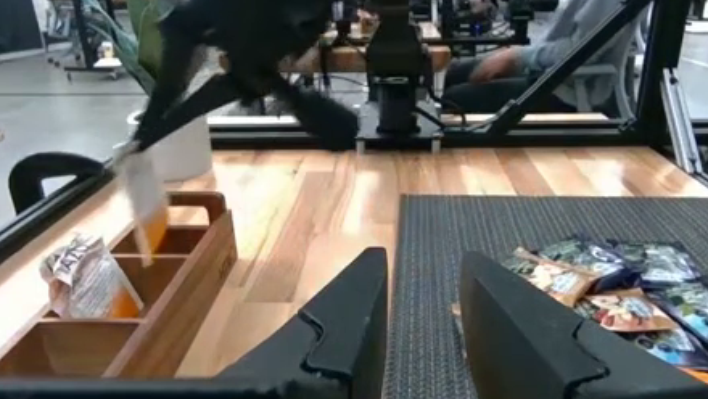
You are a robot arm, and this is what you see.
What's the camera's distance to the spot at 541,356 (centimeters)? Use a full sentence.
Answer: The camera sees the spot at 541,356 at a depth of 6.5 centimetres.
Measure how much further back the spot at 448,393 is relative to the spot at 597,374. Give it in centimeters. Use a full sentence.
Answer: The depth offset of the spot at 448,393 relative to the spot at 597,374 is 26.0 centimetres.
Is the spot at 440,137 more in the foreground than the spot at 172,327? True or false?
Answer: False.
